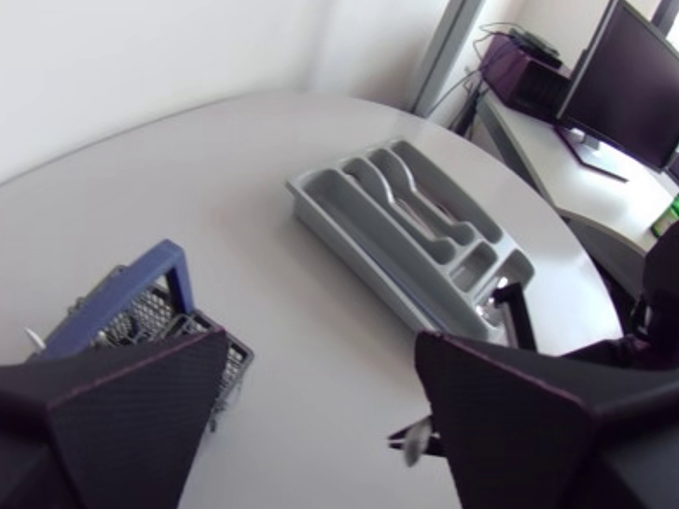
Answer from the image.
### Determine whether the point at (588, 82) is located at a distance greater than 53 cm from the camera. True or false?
true

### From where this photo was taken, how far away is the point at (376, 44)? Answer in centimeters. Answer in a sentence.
Seen from the camera, the point at (376, 44) lies at a depth of 99.6 cm.

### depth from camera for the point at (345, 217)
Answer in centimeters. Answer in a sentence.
In this image, the depth of the point at (345, 217) is roughly 59.5 cm.

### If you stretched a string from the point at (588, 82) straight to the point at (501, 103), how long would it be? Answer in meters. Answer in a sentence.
The actual distance between the point at (588, 82) and the point at (501, 103) is close to 0.341 m.

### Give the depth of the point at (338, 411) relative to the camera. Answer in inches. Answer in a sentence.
The z-distance from the camera to the point at (338, 411) is 16.2 in.

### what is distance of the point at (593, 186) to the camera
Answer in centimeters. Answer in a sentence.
The point at (593, 186) is at a depth of 104.1 cm.

